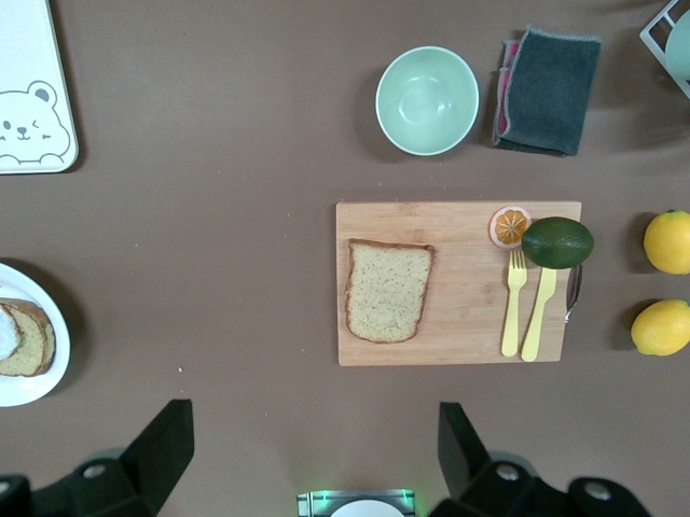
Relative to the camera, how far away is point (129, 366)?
2.043 feet

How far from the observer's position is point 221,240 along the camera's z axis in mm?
574

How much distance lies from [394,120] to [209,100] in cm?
23.4

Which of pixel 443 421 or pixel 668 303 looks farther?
pixel 668 303

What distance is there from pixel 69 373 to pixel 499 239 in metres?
0.658

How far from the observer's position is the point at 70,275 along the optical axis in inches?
22.99

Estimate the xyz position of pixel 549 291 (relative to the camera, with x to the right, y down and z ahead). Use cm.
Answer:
(28.2, 4.3, 58.1)

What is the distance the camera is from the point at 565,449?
669mm

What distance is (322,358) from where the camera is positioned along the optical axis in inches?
24.50

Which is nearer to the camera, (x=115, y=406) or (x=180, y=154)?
(x=180, y=154)

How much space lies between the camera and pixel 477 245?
0.566 m

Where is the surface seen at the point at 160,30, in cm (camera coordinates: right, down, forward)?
(-22.9, -28.0, 50.4)

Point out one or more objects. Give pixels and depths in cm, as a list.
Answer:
- plate (60, 346): 57.8 cm
- tray (33, 97): 51.8 cm

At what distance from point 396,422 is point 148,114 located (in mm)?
565

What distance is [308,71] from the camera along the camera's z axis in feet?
1.701

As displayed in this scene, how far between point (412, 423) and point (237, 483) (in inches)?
11.97

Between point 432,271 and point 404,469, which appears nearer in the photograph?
point 432,271

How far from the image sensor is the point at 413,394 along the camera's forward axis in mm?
639
